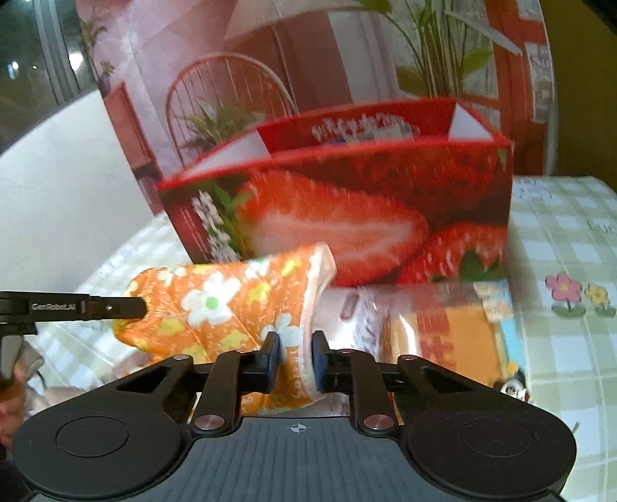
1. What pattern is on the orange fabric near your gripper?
It has a floral pattern with white and yellow flowers.
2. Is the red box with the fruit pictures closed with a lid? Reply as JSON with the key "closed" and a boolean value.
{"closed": false}
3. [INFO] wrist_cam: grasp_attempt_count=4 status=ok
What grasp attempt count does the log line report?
4 attempts
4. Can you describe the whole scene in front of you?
A black gripper reaches toward a table with a pale green and white checked cloth. On it are an orange floral cloth item, some clear plastic packaging and an open red box with strawberry pictures. Behind them is a backdrop showing a chair, plants and a pink wall.
5. Camera-to-red strawberry box at (347, 216) range? Roughly is fine. Reply in plain English.
It's 0.21 metres away.
